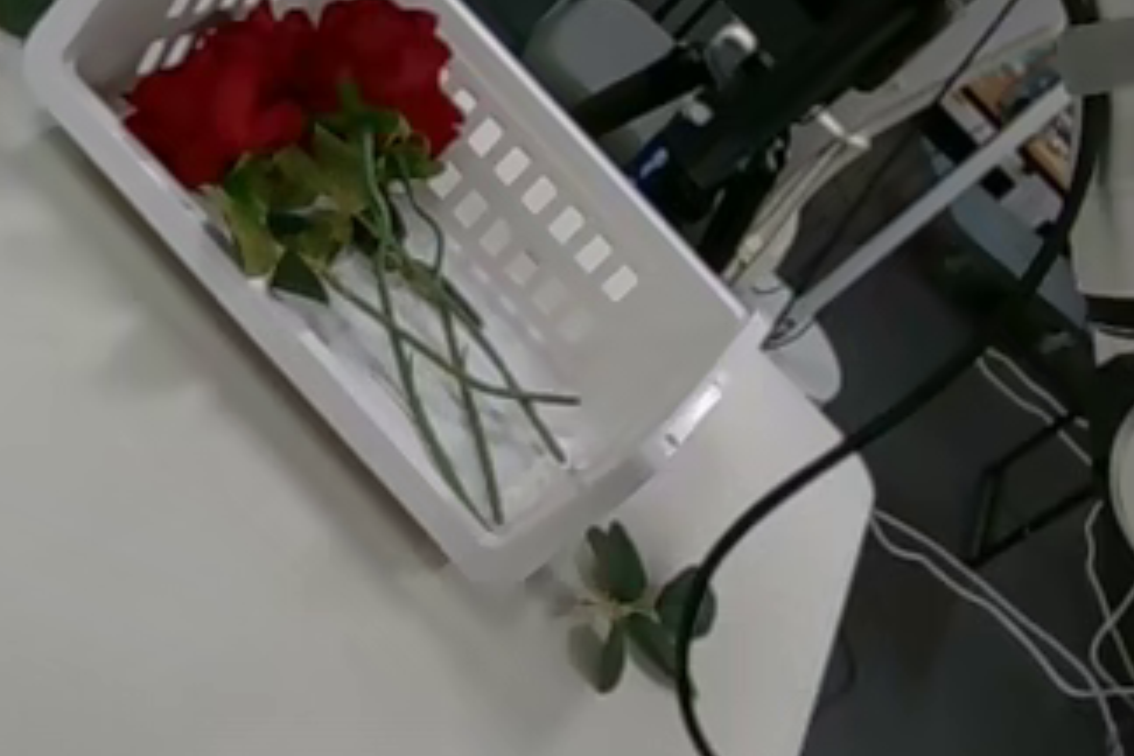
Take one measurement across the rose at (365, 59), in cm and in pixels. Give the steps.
Real size ≈ 8.4 cm
Edges: (309, 38), (444, 88)
Size in pixels = √((444 − 309)² + (88 − 38)²) = 144 px
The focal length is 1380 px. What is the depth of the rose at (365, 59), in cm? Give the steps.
Depth = focal length × real size / size in pixels = 1380 × 8.4 / 144 = 80.5 cm
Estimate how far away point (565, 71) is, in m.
2.016
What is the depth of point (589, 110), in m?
1.426
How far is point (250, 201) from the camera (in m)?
0.727
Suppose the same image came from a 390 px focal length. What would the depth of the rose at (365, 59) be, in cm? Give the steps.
Depth = focal length × real size / size in pixels = 390 × 8.4 / 144 = 22.8 cm
